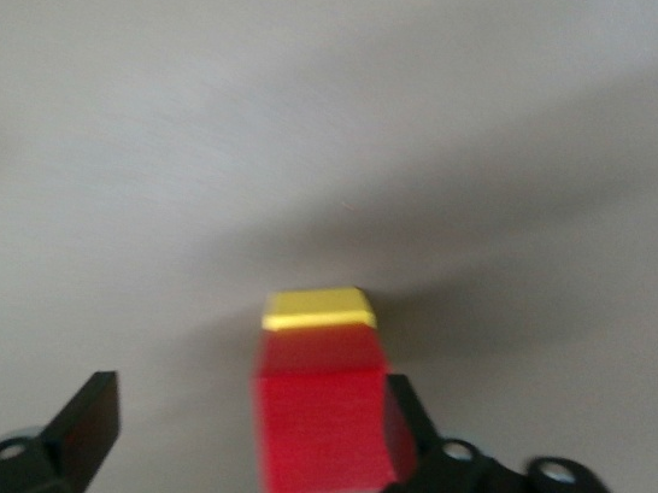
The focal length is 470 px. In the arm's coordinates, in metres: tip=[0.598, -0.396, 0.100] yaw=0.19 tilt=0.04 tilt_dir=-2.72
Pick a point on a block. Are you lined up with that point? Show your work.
Block: pixel (332, 306)
Spot straight below the gripper: (260, 346)
Error right in the picture ≈ 0.034 m
Error up in the picture ≈ 0.005 m
Picture right, in the arm's axes = (cos(yaw), sin(yaw)) = (cos(0.19), sin(0.19)) = (0.982, 0.189)
Picture up, in the arm's axes = (-sin(yaw), cos(yaw)) = (-0.189, 0.982)
Move = error right × picture right + error up × picture up = 0.034 × (0.982, 0.189) + 0.005 × (-0.189, 0.982) = (0.032, 0.011) m
Goal = tip + move = (0.598, -0.396) + (0.032, 0.011) = (0.630, -0.385) m
Distance to move = √(0.032² + 0.011²) = 0.034 m
Lined up (within 0.02 m)? 0.034 ≥ 0.02, so no
